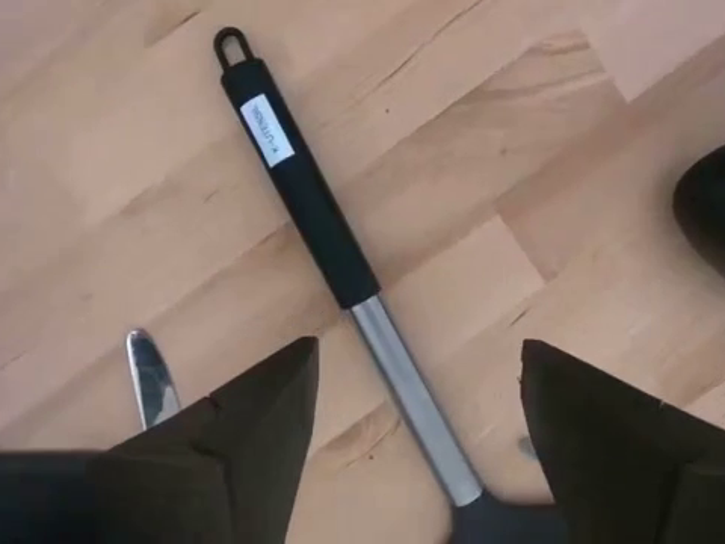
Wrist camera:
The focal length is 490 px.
nearer the camera? the point at x=532, y=367 or the point at x=44, y=74
the point at x=532, y=367
what is distance of the point at x=355, y=266 to the camera
20 cm
depth from camera for the point at x=139, y=366
22 cm
